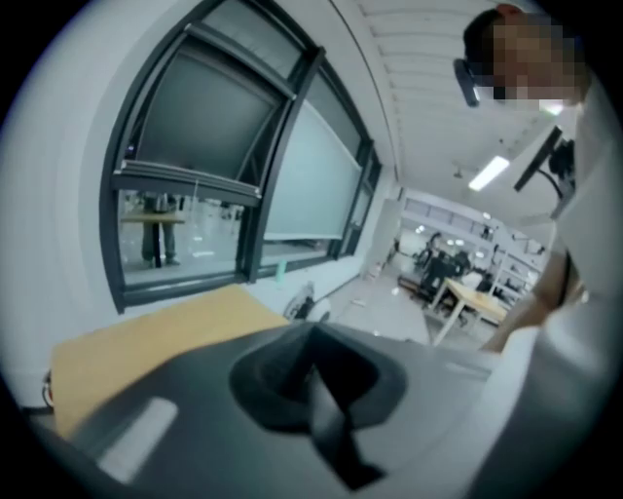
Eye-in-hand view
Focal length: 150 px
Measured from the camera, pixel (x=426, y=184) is 281cm away.
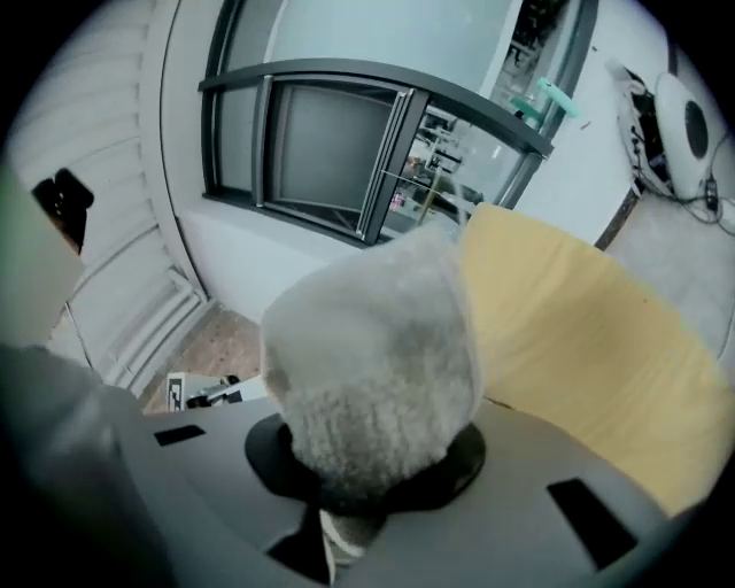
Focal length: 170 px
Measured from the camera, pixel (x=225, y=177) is 109cm away.
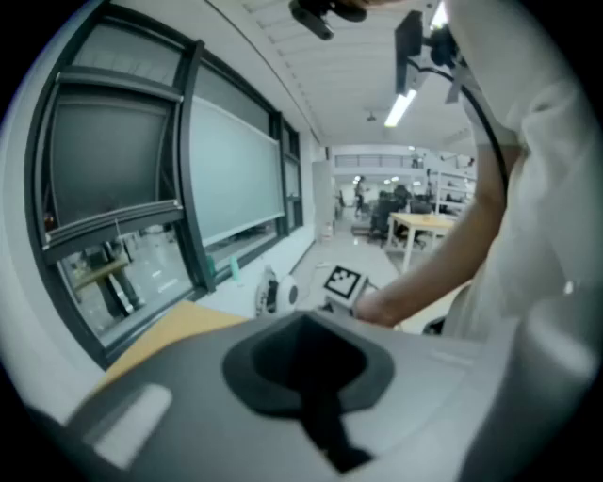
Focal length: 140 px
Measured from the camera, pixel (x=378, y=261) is 203cm away.
